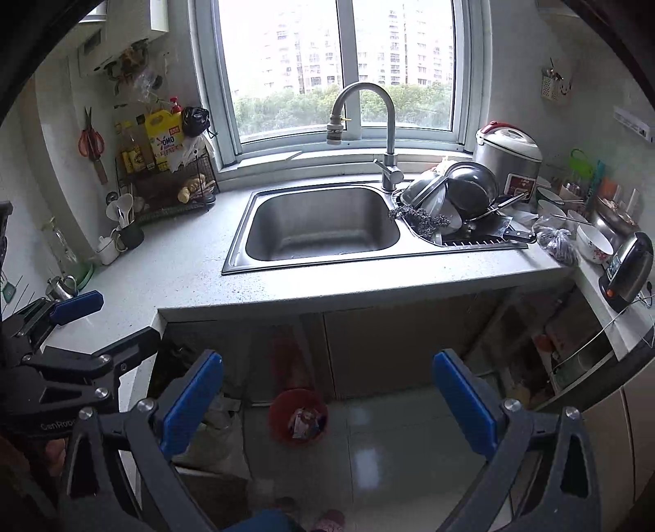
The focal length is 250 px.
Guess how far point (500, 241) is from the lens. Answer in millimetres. ~511 mm
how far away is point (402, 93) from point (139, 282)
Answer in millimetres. ~1054 mm
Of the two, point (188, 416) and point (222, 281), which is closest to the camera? point (188, 416)
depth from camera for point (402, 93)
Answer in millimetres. ~721 mm
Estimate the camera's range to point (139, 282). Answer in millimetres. ~489 mm
